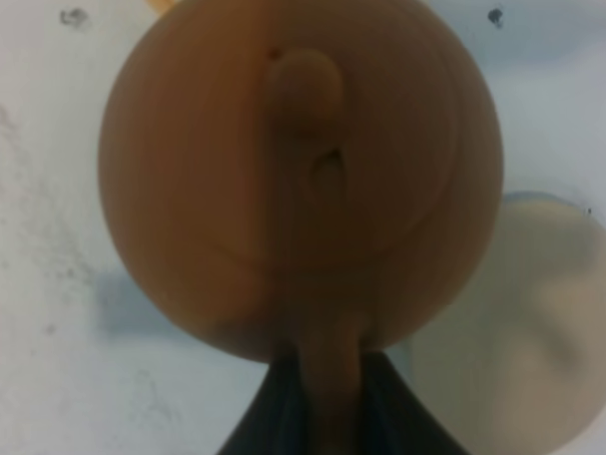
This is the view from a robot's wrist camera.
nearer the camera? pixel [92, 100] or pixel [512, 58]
Pixel [92, 100].
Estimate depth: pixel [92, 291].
~19.6 centimeters.
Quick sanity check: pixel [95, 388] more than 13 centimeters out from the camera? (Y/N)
Y.
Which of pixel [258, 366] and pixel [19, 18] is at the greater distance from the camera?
Pixel [258, 366].
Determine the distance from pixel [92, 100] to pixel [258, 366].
~10.7 centimeters.
